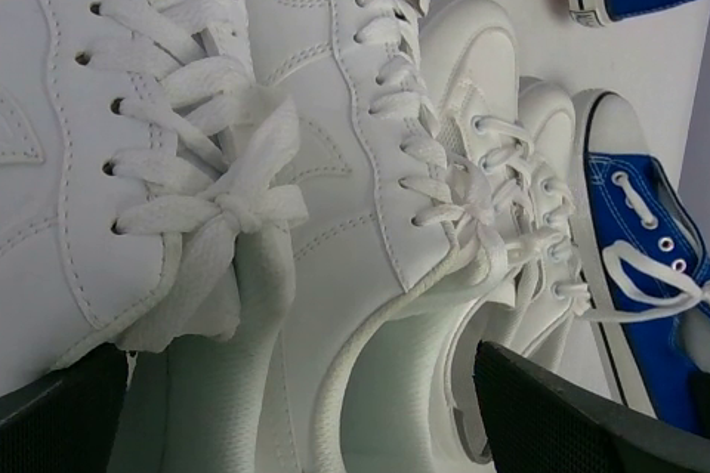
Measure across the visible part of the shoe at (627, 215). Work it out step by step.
Real size ~ 20.7 cm
Edge pixels: (583, 93), (689, 385)
Size in pixels = sqrt((689 - 583)**2 + (385 - 93)**2) = 311 px
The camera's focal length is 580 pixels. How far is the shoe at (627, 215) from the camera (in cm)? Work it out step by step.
Depth = focal length * real size / size in pixels = 580 * 20.7 / 311 = 38.6 cm
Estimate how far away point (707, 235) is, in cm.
72.5
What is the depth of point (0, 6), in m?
0.127
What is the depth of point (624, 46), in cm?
49.5
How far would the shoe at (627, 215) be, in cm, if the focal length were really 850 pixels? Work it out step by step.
Depth = focal length * real size / size in pixels = 850 * 20.7 / 311 = 56.6 cm
